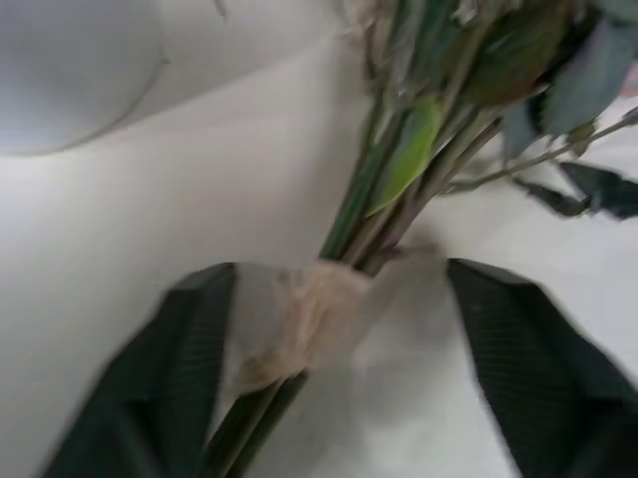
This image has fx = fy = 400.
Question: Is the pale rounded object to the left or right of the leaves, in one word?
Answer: Left

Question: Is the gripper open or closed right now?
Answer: The gripper is open, with a wide gap between its two dark fingers.

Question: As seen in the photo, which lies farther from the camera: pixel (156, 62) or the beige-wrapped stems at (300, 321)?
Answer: Pixel (156, 62).

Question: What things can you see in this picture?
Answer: I can see a bundle of leafy stems with a beige wrap, part of a pale rounded object, a white surface and two dark gripper fingers.

